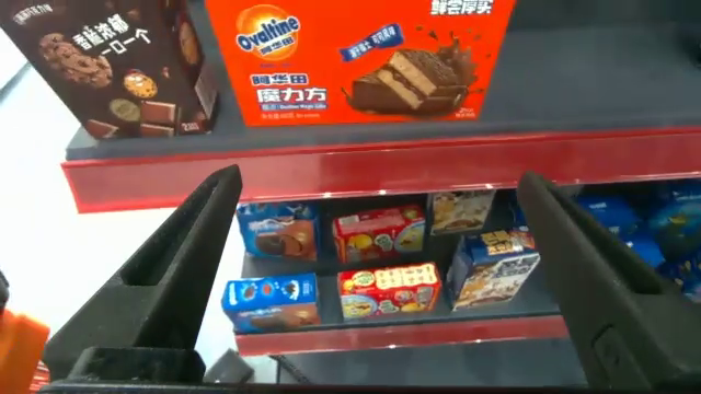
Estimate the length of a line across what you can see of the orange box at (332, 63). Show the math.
Real span ≈ 15.6 cm
Endpoints: (226, 63), (494, 63)
Apparent span = 494 - 226 = 268 px
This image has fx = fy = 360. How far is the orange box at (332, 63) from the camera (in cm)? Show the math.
Depth = focal length × real span / apparent span = 360 × 15.6 / 268 = 21.0 cm
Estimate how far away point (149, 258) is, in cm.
8.6
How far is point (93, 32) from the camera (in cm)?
17.8
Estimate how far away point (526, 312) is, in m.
0.53
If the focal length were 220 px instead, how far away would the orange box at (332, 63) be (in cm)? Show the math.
Depth = focal length × real span / apparent span = 220 × 15.6 / 268 = 12.8 cm
